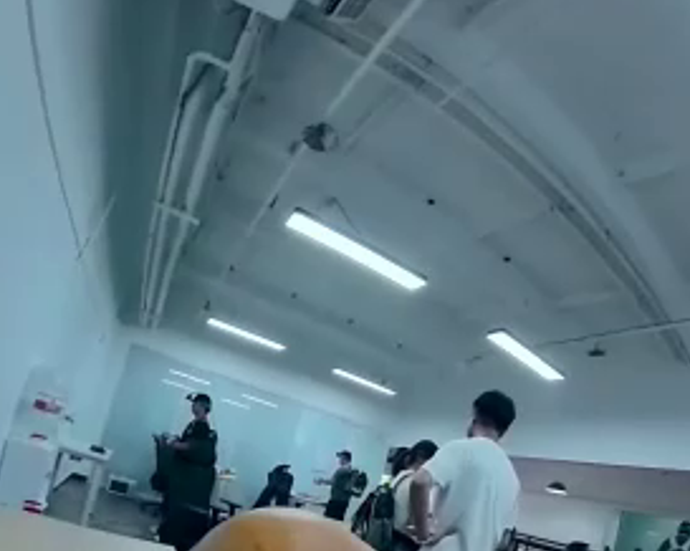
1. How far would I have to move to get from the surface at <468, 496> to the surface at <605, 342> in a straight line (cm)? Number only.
385.6
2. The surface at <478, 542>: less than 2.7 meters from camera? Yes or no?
yes
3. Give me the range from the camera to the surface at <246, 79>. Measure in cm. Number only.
205.5
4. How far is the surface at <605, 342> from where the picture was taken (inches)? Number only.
164.3
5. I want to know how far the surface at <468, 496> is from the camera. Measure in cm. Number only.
127.8
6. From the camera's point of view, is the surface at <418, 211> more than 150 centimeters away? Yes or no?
yes
